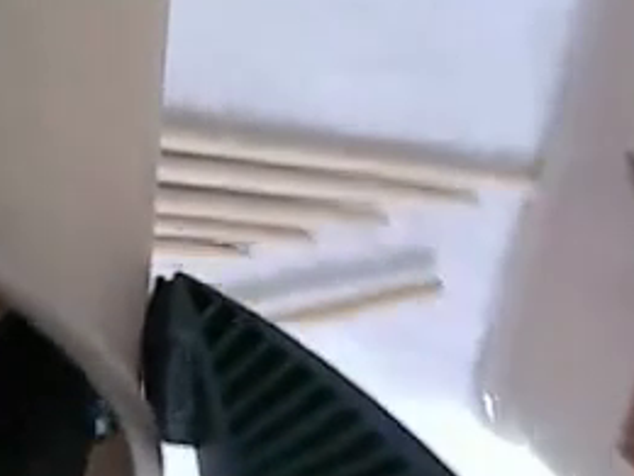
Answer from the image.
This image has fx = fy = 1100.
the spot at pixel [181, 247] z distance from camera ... 10.5 inches
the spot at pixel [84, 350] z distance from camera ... 4.4 inches
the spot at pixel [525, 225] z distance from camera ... 11.2 inches
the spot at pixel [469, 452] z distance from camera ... 12.2 inches
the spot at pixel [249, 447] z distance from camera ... 4.2 inches
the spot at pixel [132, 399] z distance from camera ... 4.7 inches
